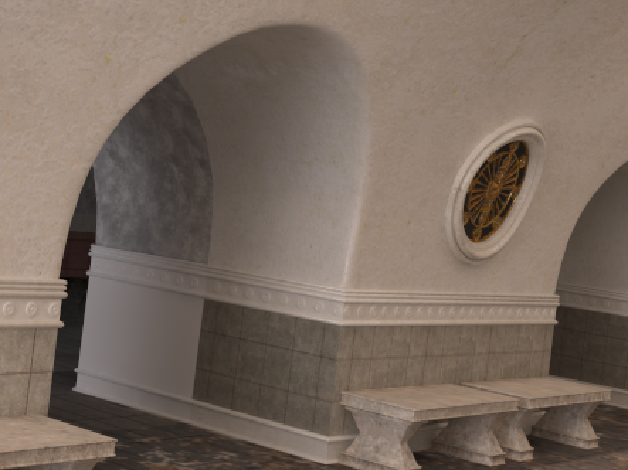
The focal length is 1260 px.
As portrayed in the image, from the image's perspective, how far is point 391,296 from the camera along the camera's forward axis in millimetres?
9386

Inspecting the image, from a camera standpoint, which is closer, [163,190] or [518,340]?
[163,190]

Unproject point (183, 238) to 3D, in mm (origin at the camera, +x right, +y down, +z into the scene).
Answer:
(-1026, 28, 9853)

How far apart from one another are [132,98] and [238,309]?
307 cm

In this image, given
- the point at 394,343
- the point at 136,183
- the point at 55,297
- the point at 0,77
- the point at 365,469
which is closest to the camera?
the point at 0,77

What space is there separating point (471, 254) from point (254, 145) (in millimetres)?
2019

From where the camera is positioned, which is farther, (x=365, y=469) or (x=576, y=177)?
(x=576, y=177)

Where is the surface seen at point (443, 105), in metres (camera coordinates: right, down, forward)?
(0.90, -0.92, 8.99)

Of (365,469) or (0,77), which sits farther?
(365,469)

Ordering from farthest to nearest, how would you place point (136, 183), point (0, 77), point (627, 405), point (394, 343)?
point (627, 405) → point (136, 183) → point (394, 343) → point (0, 77)

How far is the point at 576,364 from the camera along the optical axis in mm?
14360

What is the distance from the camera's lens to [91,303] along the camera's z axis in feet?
34.2

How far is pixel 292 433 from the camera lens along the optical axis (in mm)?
9139

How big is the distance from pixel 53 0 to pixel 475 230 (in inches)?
199

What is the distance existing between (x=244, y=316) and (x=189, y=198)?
3.47 feet

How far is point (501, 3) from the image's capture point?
27.7ft

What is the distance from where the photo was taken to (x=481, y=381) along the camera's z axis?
10.6 m

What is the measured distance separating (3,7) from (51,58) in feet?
1.52

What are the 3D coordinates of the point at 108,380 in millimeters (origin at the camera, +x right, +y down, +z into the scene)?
(-1678, 1186, 10226)

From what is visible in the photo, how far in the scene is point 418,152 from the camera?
9122mm

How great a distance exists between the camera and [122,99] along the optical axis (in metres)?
6.68

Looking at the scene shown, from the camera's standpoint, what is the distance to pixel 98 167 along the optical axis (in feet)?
34.0

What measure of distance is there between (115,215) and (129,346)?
3.54 ft
